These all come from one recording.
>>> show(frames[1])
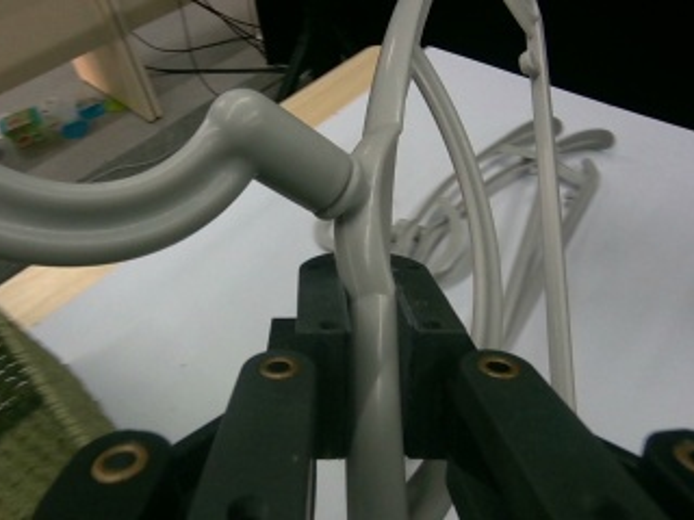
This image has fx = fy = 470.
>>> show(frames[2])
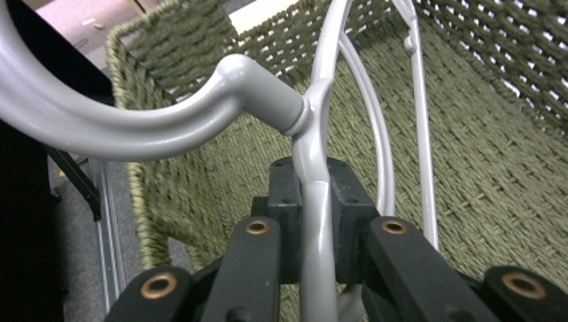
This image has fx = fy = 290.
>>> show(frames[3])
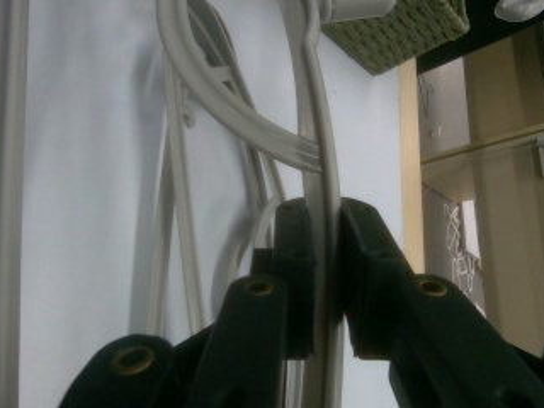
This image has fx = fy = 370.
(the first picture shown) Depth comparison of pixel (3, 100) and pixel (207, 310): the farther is pixel (3, 100).
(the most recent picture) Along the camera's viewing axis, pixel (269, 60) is 13.6 inches out.
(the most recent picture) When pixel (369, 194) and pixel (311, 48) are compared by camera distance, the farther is pixel (369, 194).
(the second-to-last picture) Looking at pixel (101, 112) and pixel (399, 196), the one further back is pixel (399, 196).
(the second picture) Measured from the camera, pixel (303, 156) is 3.6 inches away.
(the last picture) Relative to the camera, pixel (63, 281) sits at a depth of 8.3 inches.
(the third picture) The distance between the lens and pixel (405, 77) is 22.2 inches.
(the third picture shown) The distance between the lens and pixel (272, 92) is 13.5 inches.
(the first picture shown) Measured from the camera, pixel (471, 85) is 23.0 inches away.
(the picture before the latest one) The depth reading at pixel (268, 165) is 9.9 inches.
